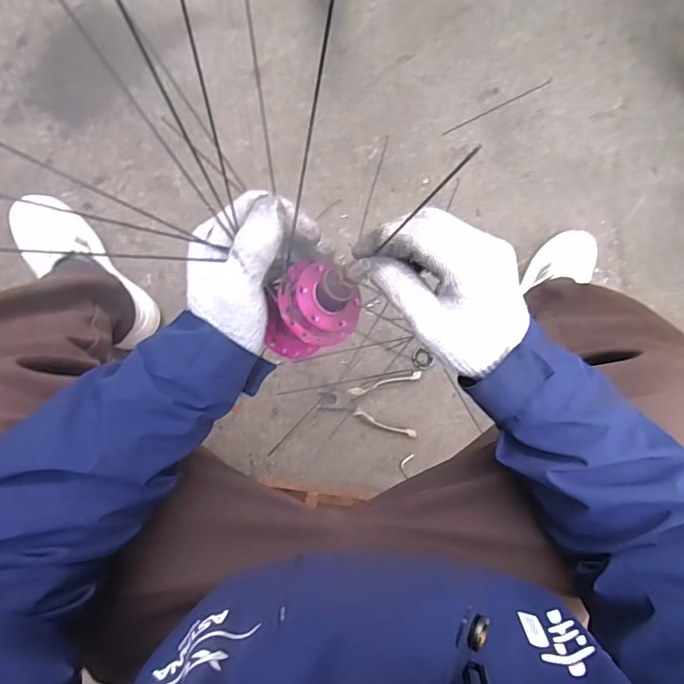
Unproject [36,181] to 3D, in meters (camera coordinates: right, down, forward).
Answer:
(-0.510, -0.262, 0.852)

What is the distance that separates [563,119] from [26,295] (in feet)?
3.21

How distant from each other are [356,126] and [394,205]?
0.16 m

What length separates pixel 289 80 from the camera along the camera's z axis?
904 millimetres

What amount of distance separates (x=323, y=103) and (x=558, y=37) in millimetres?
499

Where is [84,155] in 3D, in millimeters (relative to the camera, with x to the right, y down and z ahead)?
(-432, -309, 858)

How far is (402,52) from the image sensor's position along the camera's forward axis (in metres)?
0.94

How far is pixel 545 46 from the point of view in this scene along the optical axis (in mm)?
978

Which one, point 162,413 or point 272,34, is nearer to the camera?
point 162,413

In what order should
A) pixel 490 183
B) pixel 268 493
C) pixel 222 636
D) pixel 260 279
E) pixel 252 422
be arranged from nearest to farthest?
pixel 222 636, pixel 260 279, pixel 268 493, pixel 252 422, pixel 490 183

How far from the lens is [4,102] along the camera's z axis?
2.801 feet

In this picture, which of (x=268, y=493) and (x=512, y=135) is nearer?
(x=268, y=493)

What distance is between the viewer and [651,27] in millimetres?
1002

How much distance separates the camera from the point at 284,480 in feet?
2.75

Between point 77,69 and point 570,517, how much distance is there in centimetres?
100.0

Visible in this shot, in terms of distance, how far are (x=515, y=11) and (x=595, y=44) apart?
177 millimetres

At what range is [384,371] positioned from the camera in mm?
869

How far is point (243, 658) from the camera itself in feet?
0.75

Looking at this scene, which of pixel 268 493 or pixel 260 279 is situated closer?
pixel 260 279

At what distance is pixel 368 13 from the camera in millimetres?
939

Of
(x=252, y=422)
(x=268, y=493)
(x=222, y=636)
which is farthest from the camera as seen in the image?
(x=252, y=422)

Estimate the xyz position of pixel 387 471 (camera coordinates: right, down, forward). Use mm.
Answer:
(85, 243, 853)

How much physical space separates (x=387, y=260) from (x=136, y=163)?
0.69 metres
